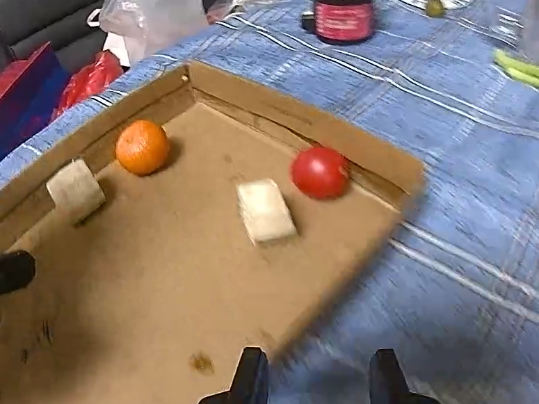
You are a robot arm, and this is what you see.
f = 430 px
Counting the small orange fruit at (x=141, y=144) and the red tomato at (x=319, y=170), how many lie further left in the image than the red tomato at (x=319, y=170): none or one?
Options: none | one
one
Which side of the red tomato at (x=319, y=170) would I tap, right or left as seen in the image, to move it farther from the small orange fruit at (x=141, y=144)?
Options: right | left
left
